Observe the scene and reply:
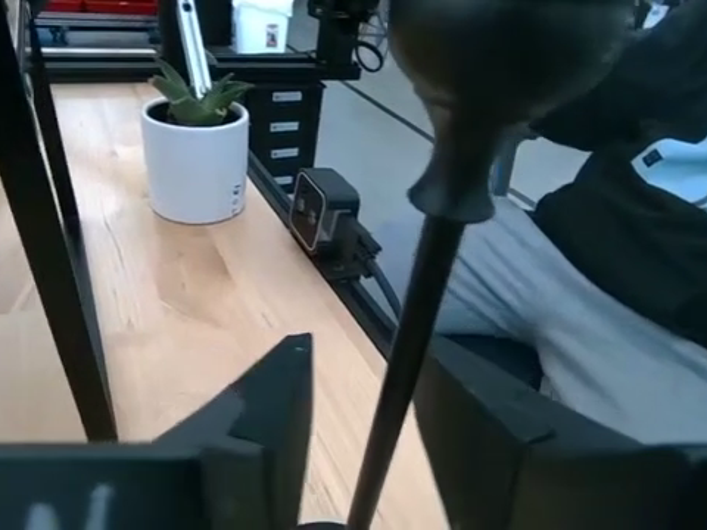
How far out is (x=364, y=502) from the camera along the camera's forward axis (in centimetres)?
9.8

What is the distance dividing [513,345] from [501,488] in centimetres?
60.5

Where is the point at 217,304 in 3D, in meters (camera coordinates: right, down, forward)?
(-0.082, 0.024, 0.282)

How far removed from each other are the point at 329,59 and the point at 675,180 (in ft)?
1.565

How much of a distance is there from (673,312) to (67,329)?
62.7 centimetres

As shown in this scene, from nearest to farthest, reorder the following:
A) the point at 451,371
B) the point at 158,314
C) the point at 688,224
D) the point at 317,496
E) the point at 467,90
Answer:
the point at 467,90 < the point at 451,371 < the point at 317,496 < the point at 158,314 < the point at 688,224

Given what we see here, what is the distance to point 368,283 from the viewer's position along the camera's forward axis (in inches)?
11.84

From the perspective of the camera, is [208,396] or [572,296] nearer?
[208,396]

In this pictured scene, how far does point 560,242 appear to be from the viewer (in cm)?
65.5

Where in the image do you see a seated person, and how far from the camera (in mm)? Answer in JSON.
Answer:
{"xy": [670, 252], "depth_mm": 562}

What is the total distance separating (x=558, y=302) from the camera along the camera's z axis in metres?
0.604

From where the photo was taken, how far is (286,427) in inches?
2.62

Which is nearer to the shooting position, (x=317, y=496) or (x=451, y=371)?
(x=451, y=371)

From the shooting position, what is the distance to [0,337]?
0.763 ft

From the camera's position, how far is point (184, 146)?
311 mm

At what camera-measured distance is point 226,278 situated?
0.995 ft

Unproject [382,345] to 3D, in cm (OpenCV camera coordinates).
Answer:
(1.6, 4.5, 27.1)

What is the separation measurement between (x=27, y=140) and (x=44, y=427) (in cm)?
14.3
